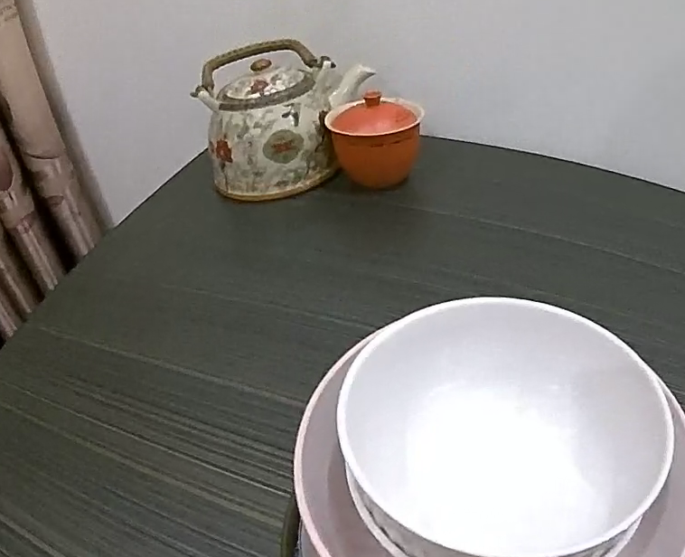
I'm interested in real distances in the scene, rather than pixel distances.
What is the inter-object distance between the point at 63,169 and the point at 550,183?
0.774 metres

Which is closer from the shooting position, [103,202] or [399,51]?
[399,51]

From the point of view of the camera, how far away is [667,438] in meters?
0.151

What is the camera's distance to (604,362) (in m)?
0.188

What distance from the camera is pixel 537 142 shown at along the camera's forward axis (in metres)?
0.583

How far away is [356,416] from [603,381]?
9.2 centimetres

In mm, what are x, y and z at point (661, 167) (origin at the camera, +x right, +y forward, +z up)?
(334, 526, 141)

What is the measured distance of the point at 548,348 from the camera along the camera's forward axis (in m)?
0.202

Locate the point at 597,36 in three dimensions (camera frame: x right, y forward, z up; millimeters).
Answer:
(240, 485, 263)

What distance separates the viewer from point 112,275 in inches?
19.41

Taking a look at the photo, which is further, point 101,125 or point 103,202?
point 103,202

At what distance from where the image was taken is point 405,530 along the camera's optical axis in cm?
13.9

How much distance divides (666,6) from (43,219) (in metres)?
0.952

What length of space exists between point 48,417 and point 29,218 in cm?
61.4

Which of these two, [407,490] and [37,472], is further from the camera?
[37,472]

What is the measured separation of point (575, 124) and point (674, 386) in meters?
0.339

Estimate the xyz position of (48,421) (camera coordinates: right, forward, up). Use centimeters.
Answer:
(-22.4, 36.5, -9.1)

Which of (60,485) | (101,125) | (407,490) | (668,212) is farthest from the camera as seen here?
(101,125)

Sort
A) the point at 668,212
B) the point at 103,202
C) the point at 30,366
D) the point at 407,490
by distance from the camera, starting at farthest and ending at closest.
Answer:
the point at 103,202 > the point at 668,212 > the point at 30,366 > the point at 407,490

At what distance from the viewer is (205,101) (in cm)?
53.6

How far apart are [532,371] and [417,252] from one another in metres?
0.255

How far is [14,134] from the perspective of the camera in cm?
79.6

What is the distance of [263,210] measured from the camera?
53.4 cm
